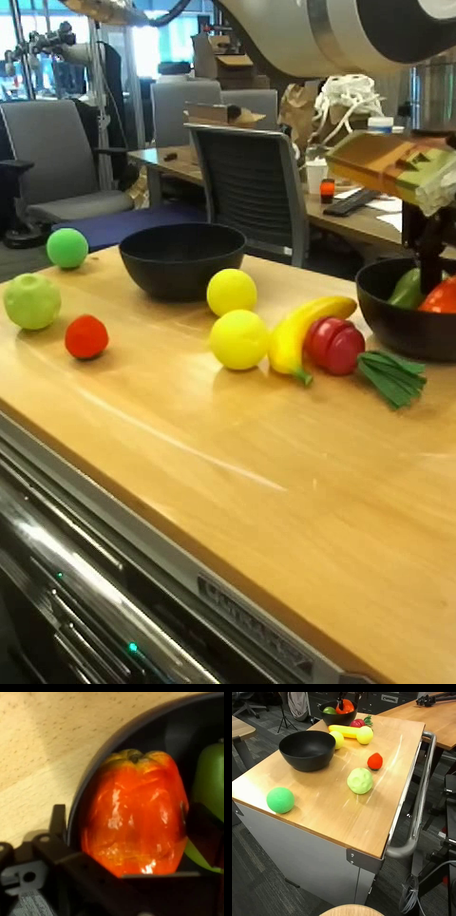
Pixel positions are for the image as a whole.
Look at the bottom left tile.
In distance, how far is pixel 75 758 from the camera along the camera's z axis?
0.656 ft

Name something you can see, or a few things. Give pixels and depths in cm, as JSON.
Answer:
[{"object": "pepper", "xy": [136, 812], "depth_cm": 14.4}]

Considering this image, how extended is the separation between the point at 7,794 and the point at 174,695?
150 millimetres

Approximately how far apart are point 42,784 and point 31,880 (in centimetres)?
11.6

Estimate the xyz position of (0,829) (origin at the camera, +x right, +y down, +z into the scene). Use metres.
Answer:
(-0.103, 0.023, 0.228)

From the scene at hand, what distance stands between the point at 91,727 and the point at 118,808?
7.8 cm

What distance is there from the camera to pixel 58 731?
190 millimetres

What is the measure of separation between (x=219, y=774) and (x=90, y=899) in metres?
0.13

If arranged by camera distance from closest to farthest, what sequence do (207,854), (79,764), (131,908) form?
(131,908) < (207,854) < (79,764)

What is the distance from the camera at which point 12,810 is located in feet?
0.72

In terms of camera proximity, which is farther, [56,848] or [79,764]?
[79,764]

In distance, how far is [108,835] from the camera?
144mm

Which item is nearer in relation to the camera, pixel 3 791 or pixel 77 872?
pixel 77 872

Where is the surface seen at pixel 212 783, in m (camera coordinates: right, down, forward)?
(0.065, -0.013, 0.174)

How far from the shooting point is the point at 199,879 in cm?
9.7

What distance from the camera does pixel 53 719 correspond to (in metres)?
0.18

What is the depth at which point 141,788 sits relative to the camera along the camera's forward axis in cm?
14.5

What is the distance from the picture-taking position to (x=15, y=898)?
4.15 inches
